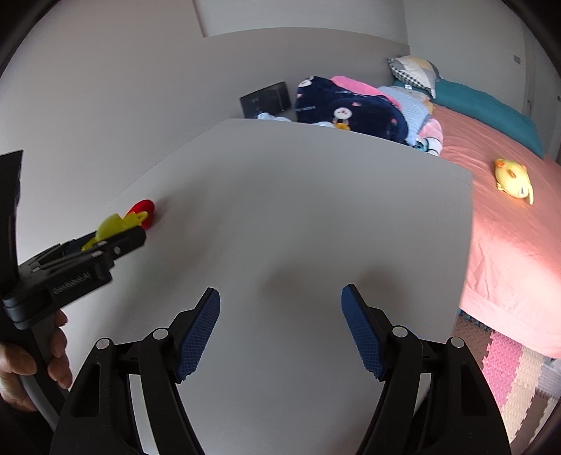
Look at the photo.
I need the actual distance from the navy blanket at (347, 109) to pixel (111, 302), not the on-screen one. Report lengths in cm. 55.9 cm.
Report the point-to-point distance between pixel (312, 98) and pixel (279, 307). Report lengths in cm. 53.0 cm.
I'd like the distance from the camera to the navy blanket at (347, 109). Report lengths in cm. 42.3 cm.
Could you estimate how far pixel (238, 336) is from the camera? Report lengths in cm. 13.4 cm.
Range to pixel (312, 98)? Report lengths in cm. 47.1 cm.
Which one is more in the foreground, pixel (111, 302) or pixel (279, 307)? Pixel (279, 307).
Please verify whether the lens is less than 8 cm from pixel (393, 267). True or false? False.
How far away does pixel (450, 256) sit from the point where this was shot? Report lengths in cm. 13.6 cm.
